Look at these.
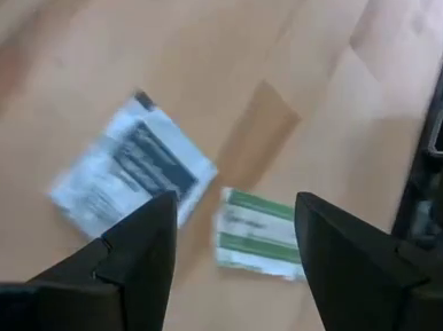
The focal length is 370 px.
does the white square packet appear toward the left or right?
left
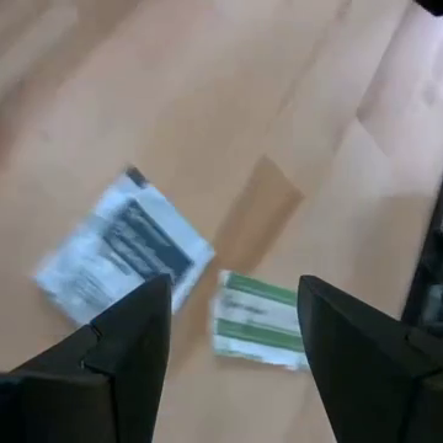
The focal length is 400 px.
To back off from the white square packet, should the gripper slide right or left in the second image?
right
